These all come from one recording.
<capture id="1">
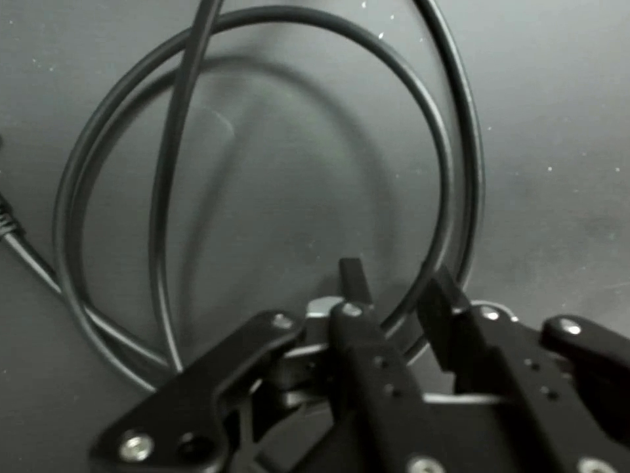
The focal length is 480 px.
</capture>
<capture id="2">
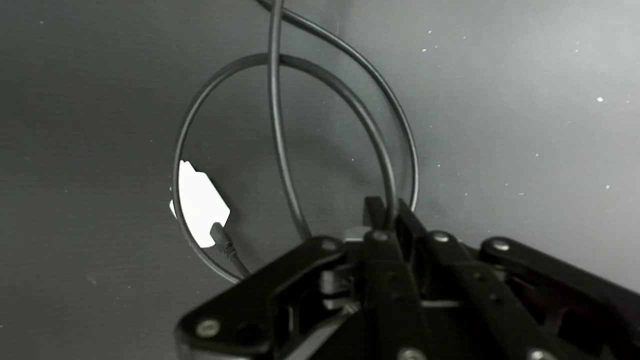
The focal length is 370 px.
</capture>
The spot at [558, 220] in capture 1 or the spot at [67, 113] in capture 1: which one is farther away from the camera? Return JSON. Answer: {"answer": "spot at [558, 220] in capture 1"}
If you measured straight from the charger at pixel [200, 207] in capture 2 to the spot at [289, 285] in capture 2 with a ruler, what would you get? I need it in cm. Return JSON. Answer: {"answer_cm": 25.1}
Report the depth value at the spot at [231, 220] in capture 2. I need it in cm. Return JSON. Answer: {"answer_cm": 32.6}
